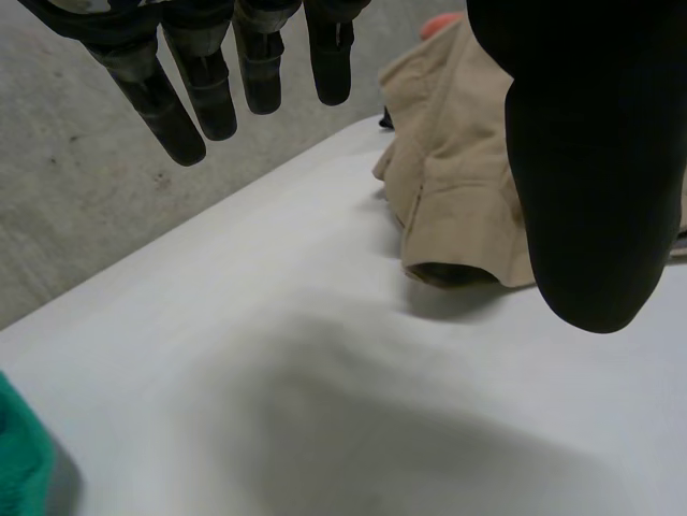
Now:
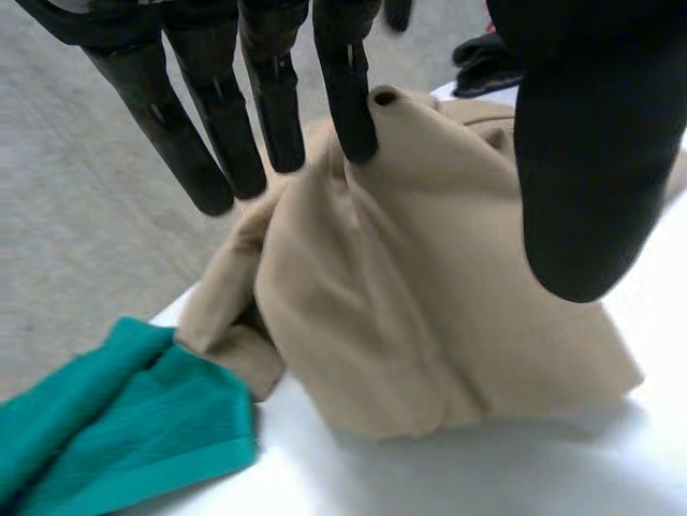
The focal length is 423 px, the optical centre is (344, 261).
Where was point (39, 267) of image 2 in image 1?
out of view
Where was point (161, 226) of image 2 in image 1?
[9, 224]
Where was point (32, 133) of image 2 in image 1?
out of view
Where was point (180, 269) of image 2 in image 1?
[30, 282]
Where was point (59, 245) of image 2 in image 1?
out of view
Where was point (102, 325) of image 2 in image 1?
out of view
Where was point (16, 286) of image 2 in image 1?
out of view
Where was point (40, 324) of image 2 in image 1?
out of view
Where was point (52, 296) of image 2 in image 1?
out of view
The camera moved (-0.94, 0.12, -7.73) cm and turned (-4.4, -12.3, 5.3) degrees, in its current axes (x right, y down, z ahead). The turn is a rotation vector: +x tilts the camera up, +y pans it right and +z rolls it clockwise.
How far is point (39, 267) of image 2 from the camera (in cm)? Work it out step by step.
Same point in image 1: out of view, so can't triangulate
Estimated depth ≈ 58.1 cm
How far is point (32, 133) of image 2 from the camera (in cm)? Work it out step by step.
Same point in image 1: out of view, so can't triangulate
Estimated depth ≈ 56.1 cm
